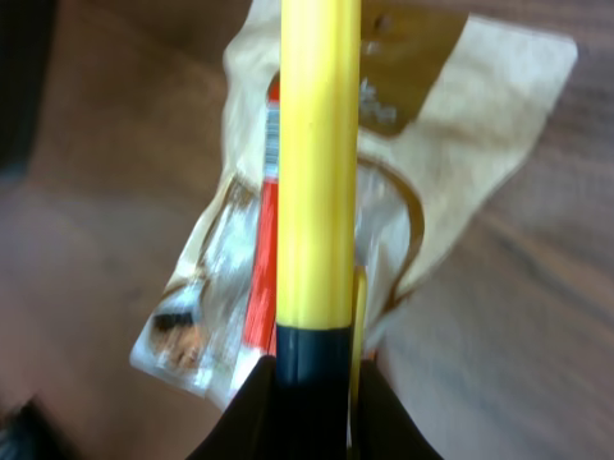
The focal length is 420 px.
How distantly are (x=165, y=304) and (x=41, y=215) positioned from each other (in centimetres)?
19.5

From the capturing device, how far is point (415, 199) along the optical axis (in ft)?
0.538

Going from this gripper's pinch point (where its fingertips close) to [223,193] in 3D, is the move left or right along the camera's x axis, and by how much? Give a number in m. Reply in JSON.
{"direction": "left", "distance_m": 0.050}

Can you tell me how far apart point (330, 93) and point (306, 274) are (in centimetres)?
2.9

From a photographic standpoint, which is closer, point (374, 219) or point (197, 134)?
point (374, 219)

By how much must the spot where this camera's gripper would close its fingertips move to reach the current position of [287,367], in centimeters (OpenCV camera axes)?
(-0.7, -1.2, -2.6)

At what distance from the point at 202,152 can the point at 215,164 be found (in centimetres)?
1.3

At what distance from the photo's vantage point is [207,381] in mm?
224

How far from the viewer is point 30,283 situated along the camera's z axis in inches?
15.30

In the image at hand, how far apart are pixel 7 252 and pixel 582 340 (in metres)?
0.468

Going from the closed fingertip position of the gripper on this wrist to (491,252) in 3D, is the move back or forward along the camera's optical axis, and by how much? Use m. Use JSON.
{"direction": "forward", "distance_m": 0.075}

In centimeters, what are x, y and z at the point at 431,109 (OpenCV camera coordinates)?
(5.0, -4.8, 16.2)

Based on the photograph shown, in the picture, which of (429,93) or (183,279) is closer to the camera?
(429,93)

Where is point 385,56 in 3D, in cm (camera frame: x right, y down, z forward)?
(3.5, -7.6, 17.9)

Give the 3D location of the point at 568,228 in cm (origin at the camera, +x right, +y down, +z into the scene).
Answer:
(10.0, -0.1, 15.4)

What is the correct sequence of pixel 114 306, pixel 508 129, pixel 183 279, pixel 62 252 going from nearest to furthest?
1. pixel 508 129
2. pixel 183 279
3. pixel 114 306
4. pixel 62 252

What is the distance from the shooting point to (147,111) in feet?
0.905

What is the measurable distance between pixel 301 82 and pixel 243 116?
0.153 m

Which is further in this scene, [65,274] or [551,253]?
[65,274]

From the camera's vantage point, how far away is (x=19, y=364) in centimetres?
41.9

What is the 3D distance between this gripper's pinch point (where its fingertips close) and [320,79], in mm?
65

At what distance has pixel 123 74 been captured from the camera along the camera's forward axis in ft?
0.934

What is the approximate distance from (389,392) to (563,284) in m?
0.125

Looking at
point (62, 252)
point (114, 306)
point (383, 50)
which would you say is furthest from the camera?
point (62, 252)

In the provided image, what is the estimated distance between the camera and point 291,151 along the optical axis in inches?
2.65

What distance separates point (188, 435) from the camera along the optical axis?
290 millimetres

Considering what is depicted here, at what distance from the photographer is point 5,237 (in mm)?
405
